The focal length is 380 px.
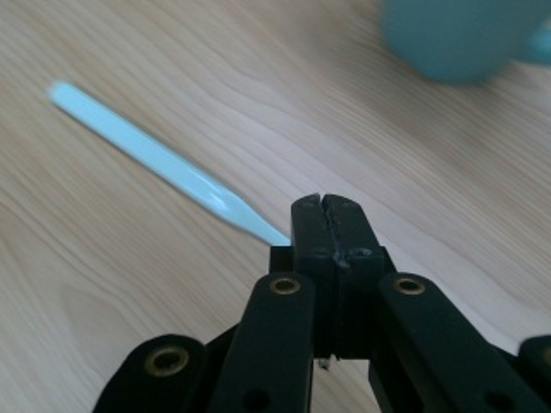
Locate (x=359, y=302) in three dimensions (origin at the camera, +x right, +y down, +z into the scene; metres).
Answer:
(0.017, 0.020, 0.077)

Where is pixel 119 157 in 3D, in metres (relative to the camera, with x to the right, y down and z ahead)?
(-0.073, -0.023, 0.179)

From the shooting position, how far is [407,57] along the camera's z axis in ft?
0.58

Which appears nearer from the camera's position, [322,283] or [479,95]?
[322,283]

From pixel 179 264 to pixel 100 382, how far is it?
0.06m

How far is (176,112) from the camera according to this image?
0.601 feet

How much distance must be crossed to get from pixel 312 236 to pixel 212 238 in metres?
0.09

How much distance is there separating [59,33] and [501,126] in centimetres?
22.8

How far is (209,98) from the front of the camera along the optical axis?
0.18 metres

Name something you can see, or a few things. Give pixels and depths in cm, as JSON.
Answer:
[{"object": "toothbrush", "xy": [162, 169], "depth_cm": 17.4}]

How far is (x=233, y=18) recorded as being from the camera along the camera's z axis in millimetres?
197

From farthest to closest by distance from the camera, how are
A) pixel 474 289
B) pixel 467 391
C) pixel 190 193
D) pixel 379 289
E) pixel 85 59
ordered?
1. pixel 85 59
2. pixel 190 193
3. pixel 474 289
4. pixel 379 289
5. pixel 467 391

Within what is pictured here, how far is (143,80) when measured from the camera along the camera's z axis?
19.0cm

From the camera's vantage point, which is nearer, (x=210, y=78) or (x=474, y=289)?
(x=474, y=289)

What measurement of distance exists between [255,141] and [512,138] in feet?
0.39

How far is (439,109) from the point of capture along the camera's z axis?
17.3 centimetres

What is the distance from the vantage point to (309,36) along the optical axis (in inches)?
7.47

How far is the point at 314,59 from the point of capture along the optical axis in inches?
7.32
